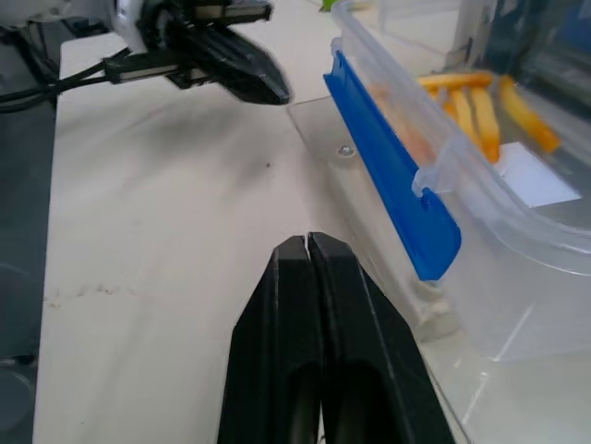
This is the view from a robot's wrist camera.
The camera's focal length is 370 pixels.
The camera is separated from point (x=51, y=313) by 0.197 m.
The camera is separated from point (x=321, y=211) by 0.222 m.
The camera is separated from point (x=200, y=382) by 0.160 m.
